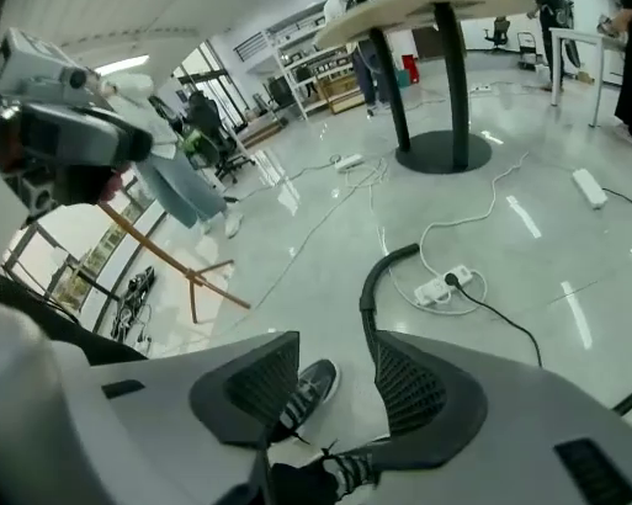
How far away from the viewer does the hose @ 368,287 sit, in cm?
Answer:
Around 57 cm.
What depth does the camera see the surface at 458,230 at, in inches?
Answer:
Around 22 in.
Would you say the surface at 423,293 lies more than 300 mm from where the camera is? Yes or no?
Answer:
Yes.
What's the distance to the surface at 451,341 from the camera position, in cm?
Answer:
Around 41 cm.
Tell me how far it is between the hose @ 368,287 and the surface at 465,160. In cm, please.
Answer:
Around 80 cm.
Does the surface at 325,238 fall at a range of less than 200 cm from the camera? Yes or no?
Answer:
Yes.
